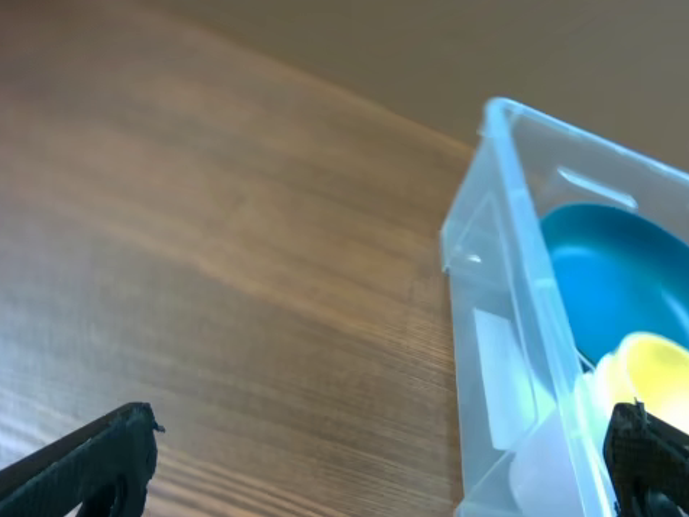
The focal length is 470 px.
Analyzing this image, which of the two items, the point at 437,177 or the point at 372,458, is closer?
the point at 372,458

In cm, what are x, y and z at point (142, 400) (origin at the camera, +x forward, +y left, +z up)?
(26.5, 11.0, -7.8)

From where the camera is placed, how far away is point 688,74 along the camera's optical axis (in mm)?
505

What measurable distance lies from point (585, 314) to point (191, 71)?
47.4 centimetres

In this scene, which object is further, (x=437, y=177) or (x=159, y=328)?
(x=437, y=177)

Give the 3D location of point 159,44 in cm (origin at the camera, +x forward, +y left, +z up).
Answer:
(55.1, 20.9, 24.4)

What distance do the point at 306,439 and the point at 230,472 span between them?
0.148ft

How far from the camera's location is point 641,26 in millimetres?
488

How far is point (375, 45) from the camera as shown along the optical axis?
578 millimetres

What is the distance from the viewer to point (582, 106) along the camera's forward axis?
560 mm

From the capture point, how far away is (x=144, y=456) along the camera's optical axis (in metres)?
0.095

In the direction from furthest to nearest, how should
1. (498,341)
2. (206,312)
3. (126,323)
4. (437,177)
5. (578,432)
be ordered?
(437,177) → (206,312) → (126,323) → (498,341) → (578,432)

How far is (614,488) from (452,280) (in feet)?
1.022

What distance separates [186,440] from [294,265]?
15.3 cm

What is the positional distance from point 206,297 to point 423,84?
0.414 m

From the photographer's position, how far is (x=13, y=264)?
30.2 cm

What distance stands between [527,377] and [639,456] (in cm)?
14.9

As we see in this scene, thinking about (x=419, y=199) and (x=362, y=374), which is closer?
(x=362, y=374)

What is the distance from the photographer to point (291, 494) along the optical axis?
253mm

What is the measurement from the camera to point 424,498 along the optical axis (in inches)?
10.65

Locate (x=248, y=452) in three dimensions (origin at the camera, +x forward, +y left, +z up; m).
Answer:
(0.262, 0.052, -0.106)

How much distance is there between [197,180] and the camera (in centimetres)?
40.7

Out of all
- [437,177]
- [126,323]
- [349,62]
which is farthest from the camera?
[349,62]
